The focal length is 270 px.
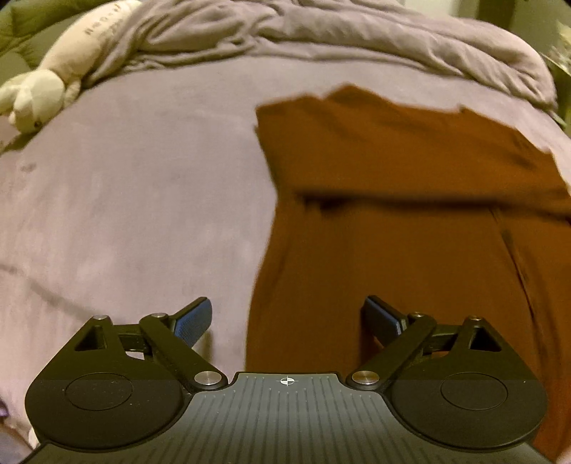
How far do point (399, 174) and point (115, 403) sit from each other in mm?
250

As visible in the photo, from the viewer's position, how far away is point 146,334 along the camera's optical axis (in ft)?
0.261

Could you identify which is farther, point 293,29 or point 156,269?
point 293,29

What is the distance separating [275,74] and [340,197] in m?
0.347

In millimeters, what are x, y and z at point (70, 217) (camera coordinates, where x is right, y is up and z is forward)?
(-244, 20, 229)

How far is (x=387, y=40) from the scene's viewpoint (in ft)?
1.513

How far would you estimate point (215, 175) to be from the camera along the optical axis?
26.0 centimetres

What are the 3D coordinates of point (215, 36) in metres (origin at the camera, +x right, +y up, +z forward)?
(-0.169, 0.480, 0.496)

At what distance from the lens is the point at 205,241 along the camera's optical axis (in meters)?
0.211

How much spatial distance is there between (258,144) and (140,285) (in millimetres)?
194

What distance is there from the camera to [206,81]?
41.9cm

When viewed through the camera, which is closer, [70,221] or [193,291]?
[193,291]

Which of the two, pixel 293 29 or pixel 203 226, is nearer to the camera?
pixel 203 226

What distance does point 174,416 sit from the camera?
1.77 inches

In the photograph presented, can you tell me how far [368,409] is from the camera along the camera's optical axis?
49mm

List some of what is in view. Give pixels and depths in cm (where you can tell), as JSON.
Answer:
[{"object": "crumpled grey-lilac duvet", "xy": [321, 32], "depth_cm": 48.6}, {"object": "rust-brown garment", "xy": [410, 221], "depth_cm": 19.9}, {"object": "cream stuffed toy", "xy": [53, 78]}]

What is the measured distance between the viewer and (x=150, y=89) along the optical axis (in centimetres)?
42.7

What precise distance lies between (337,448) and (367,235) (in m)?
0.165
